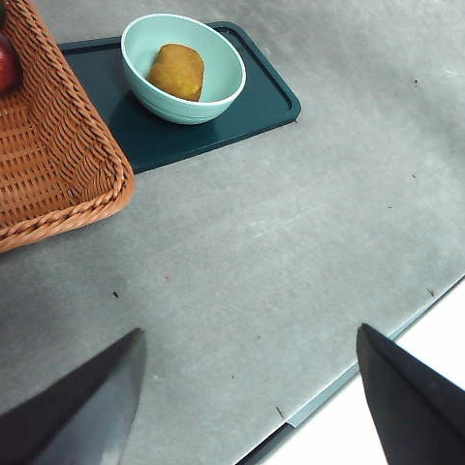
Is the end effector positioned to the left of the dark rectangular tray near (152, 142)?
no
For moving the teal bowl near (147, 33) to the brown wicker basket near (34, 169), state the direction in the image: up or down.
down
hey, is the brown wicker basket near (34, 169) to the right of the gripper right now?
no
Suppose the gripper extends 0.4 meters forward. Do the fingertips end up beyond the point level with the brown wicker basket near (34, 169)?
yes
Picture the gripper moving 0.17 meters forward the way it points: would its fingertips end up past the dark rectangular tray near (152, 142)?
no
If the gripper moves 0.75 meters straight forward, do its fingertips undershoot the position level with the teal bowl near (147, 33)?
no
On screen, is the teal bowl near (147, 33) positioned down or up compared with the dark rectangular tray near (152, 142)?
up
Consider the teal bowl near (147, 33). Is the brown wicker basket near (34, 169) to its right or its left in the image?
left
